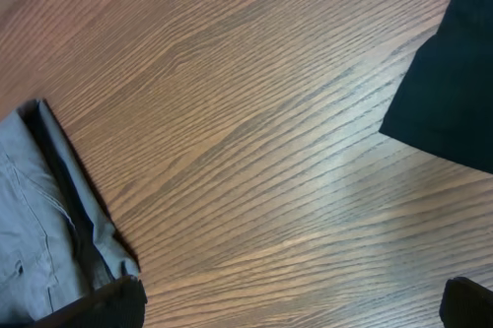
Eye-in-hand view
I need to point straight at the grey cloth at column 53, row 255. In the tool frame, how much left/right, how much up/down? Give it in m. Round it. 0.30 m left and 0.19 m down
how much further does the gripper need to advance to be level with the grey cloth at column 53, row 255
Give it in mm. roughly 249 mm
